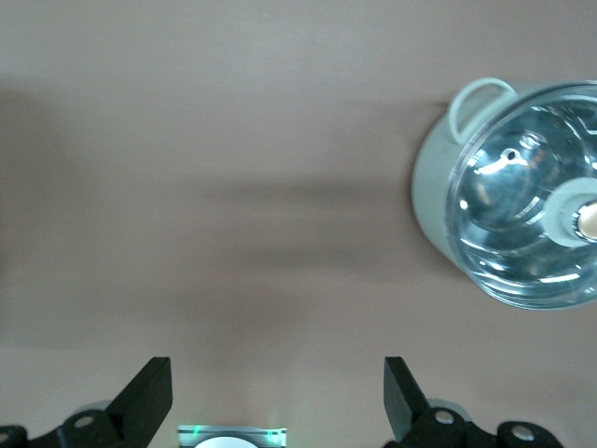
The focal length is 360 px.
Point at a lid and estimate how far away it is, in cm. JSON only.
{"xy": [520, 214], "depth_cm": 46.0}
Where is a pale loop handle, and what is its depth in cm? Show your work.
Position in the image: (506, 93)
Endpoints: (450, 127), (502, 80)
Apparent size = sqrt((502 - 450)**2 + (127 - 80)**2) = 70 px
Physical size ~ 6.7 cm
Distance = focal length * physical size / apparent size = 360 * 6.7 / 70 = 34.5 cm
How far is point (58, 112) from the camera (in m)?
0.472
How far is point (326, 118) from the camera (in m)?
0.480
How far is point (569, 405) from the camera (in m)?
0.632
